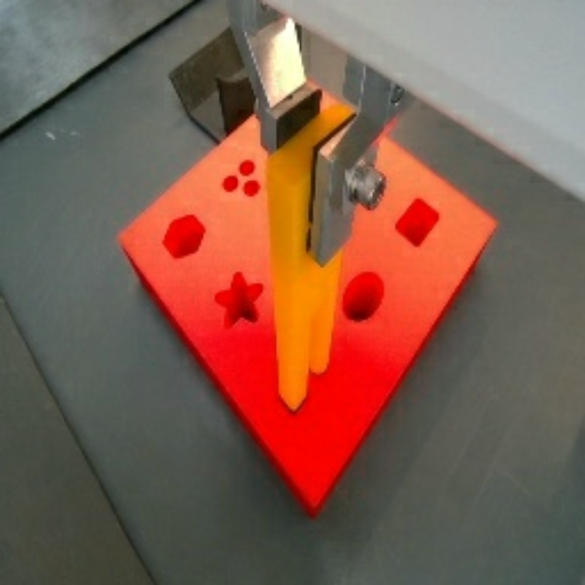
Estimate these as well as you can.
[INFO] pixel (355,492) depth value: 26.4 cm
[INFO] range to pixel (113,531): 24.7 cm
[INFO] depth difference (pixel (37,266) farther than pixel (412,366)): 5.5 cm
